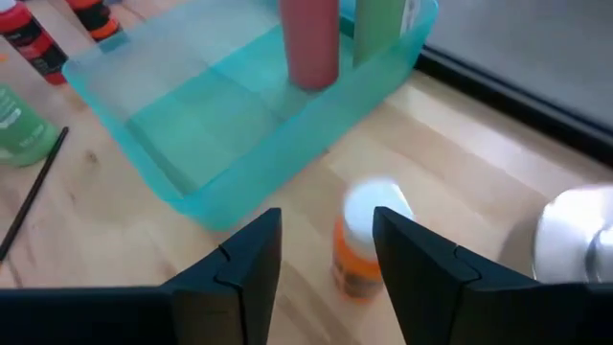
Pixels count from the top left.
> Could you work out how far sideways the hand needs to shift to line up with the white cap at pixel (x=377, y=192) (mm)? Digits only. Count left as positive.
-18
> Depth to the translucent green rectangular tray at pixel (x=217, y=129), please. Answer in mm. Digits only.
279
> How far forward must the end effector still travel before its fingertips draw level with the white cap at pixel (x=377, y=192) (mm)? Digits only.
14
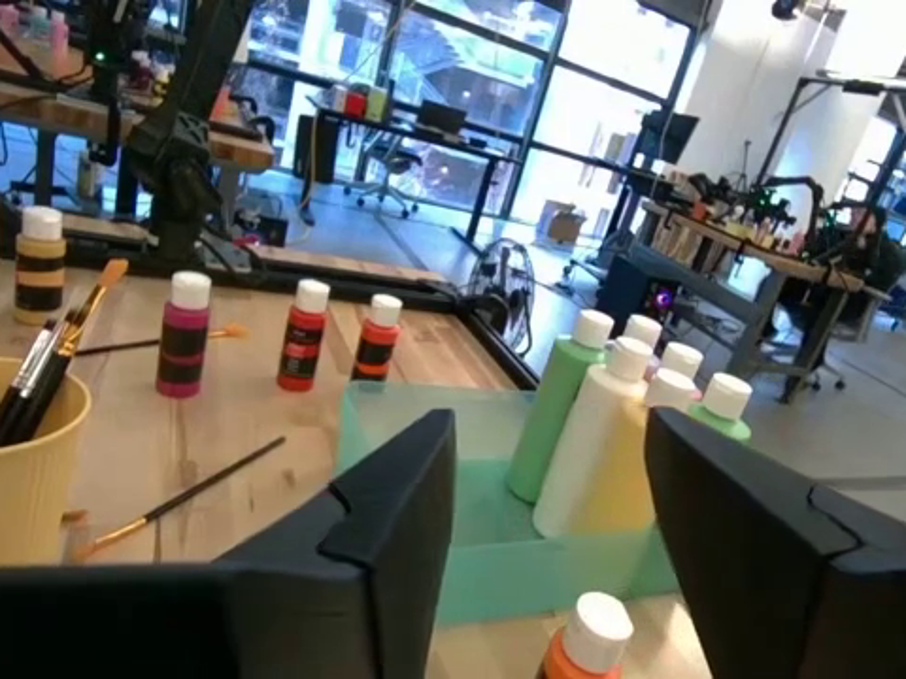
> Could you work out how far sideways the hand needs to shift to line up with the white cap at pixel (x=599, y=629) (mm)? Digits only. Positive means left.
-29
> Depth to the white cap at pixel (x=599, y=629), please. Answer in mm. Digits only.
260
